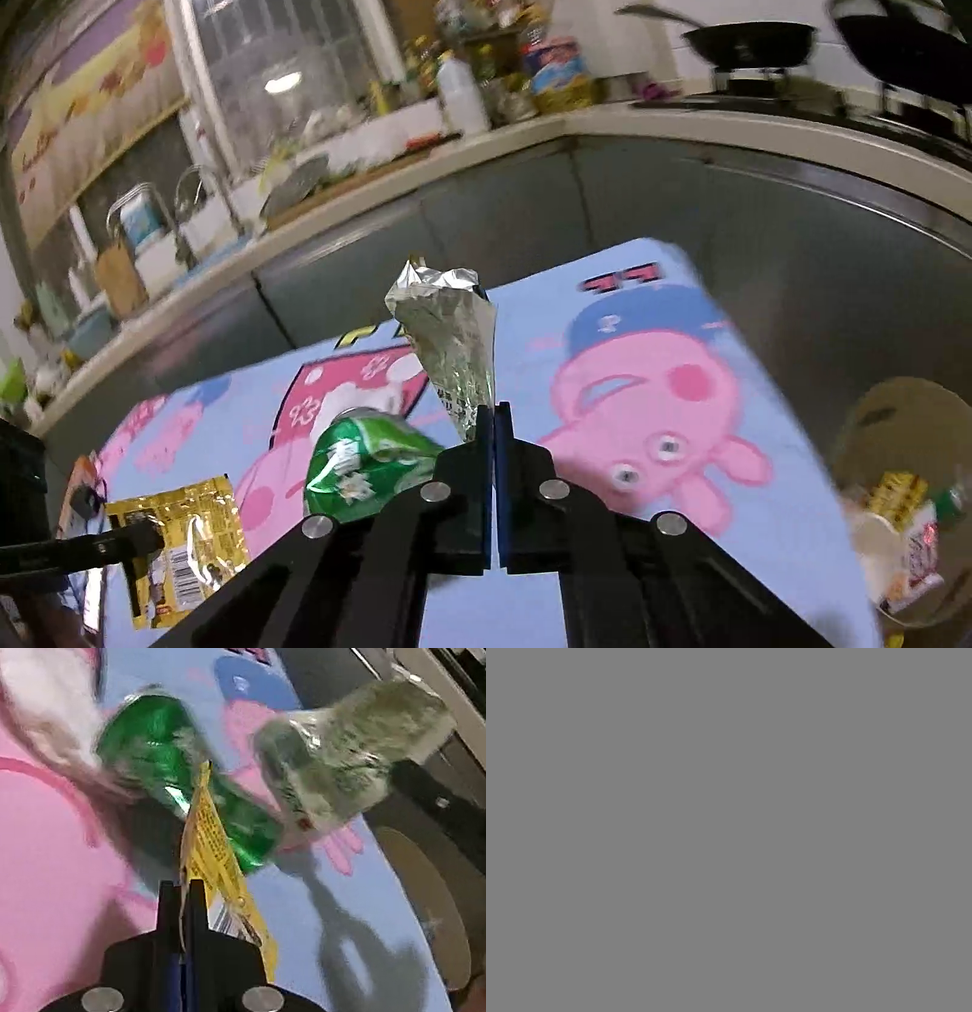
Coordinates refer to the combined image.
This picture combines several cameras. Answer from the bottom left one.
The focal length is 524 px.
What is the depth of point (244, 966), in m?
0.094
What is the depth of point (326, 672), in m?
0.761
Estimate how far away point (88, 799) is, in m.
0.268
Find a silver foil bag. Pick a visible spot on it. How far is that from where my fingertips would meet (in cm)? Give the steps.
Where the fingertips would meet: pixel (177, 900), depth ≈ 13.1 cm
Silver foil bag: pixel (348, 748), depth ≈ 28.5 cm
Ahead = object depth - fingertip depth = 28.5 - 13.1 = 15.4 cm
Right of the fingertips ≈ 9.6 cm
Down from the fingertips ≈ -4.3 cm
Distance = √(ahead² + right² + down²) = √(15.4² + 9.6² + (-4.3)²) = 18.6 cm
